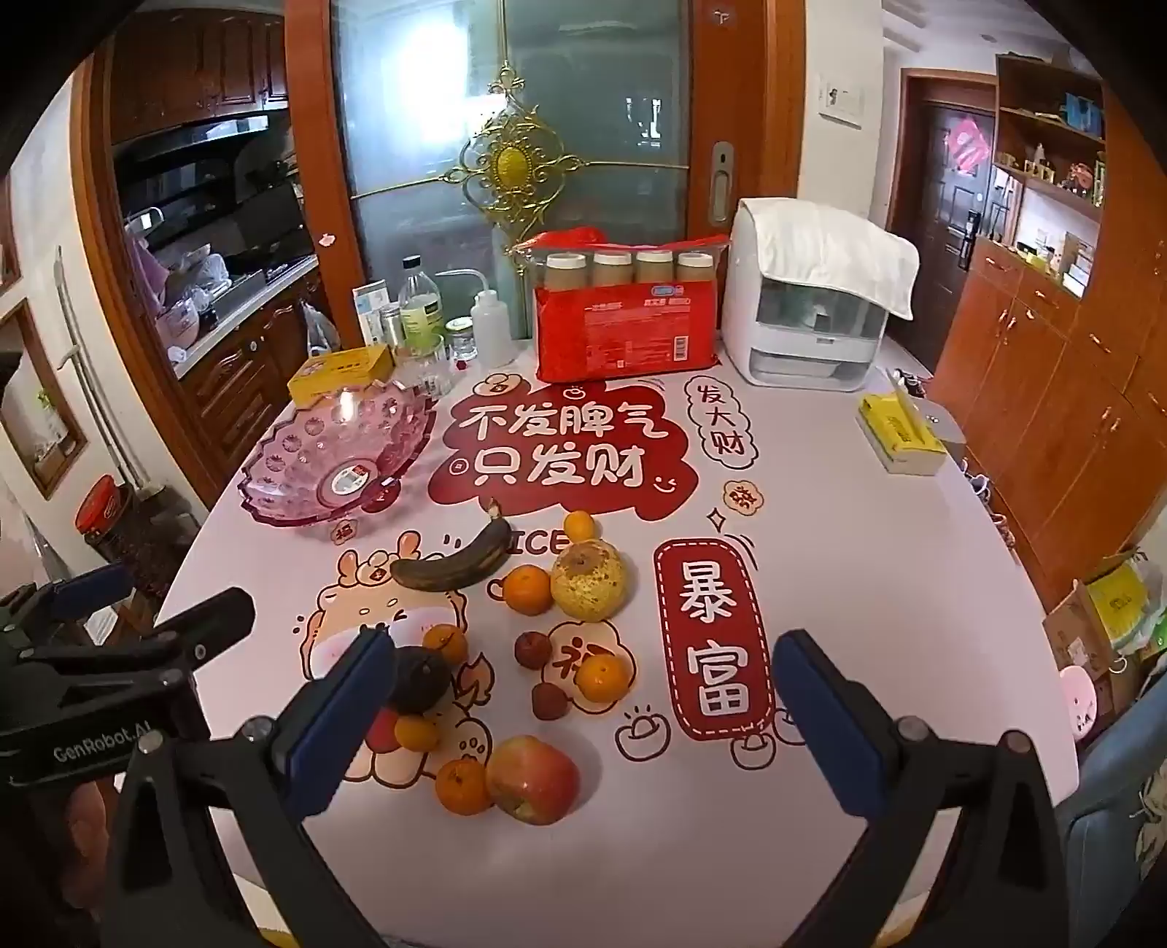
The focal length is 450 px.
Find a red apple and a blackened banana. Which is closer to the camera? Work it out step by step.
Red apple: pixel (532, 782), depth ≈ 24.3 cm
Blackened banana: pixel (456, 571), depth ≈ 40.3 cm
Comparison: 24.3 < 40.3
Closer to the camera: red apple
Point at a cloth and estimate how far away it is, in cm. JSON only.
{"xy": [808, 245], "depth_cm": 47.8}
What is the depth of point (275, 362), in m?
1.437
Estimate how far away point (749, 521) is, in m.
0.473
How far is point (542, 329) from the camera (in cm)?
61.2
